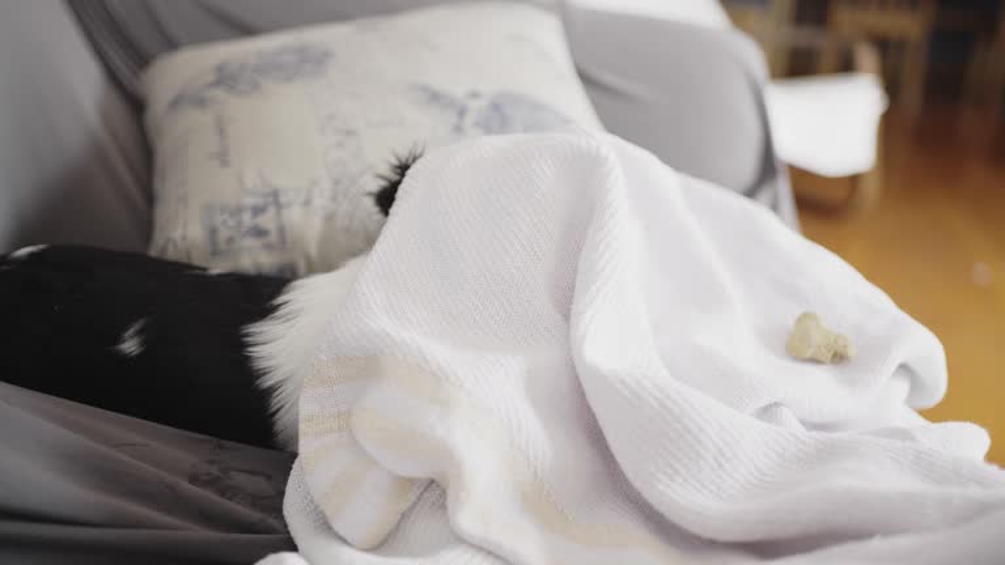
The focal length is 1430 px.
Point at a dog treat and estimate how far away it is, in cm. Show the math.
Pixel: (817, 342)
Edges: (792, 331), (853, 356)
Apparent size = √((853 - 792)² + (356 - 331)²) = 66 px
Physical size ≈ 3.7 cm
Depth = focal length × physical size / apparent size = 1430 × 3.7 / 66 = 80.2 cm
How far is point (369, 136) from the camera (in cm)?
93.7
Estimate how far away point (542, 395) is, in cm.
70.6
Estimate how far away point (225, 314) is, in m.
0.779
